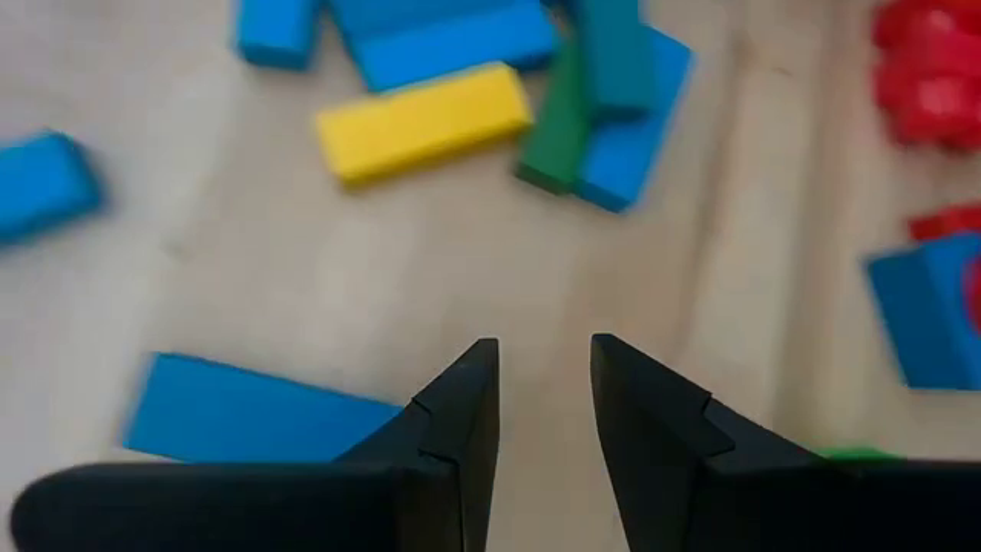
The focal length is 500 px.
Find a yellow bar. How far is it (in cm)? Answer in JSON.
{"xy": [417, 124], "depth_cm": 17.8}
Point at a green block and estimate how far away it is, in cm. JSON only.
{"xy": [557, 140], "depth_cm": 18.7}
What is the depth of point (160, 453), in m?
0.146
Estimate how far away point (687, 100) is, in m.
0.218
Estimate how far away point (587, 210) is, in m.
0.201
